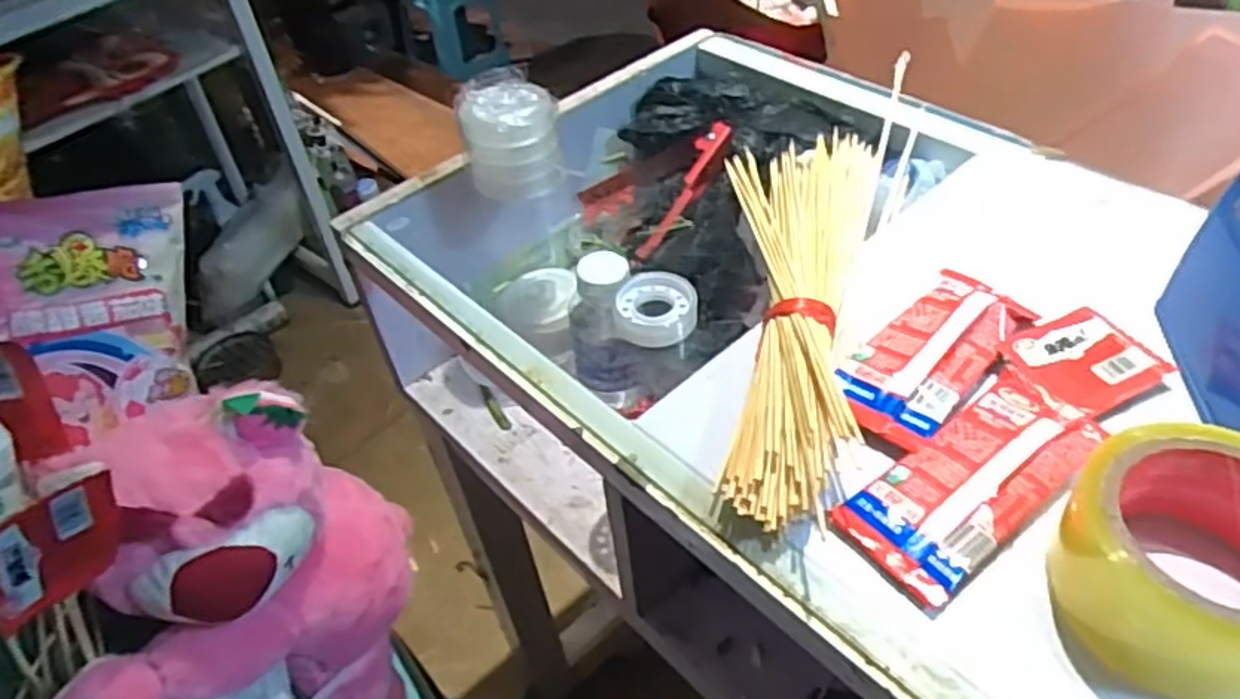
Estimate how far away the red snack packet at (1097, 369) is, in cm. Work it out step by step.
Edges: (1001, 350), (1173, 370)
Physical size ≈ 9.3 cm
Size in the image = √((1173 - 1001)² + (370 - 350)²) = 173 px
Focal length ≈ 840 px
Depth = focal length · physical size / size in the image = 840 · 9.3 / 173 = 45.2 cm
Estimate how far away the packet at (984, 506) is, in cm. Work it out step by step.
Edges: (878, 569), (1050, 400)
Physical size ≈ 11.6 cm
Size in the image = √((1050 - 878)² + (569 - 400)²) = 241 px
Depth = focal length · physical size / size in the image = 840 · 11.6 / 241 = 40.4 cm
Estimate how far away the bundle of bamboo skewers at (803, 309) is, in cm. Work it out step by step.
Edges: (790, 145), (780, 528)
Physical size ≈ 22.8 cm
Size in the image = √((790 - 780)² + (528 - 145)²) = 383 px
Depth = focal length · physical size / size in the image = 840 · 22.8 / 383 = 50.0 cm
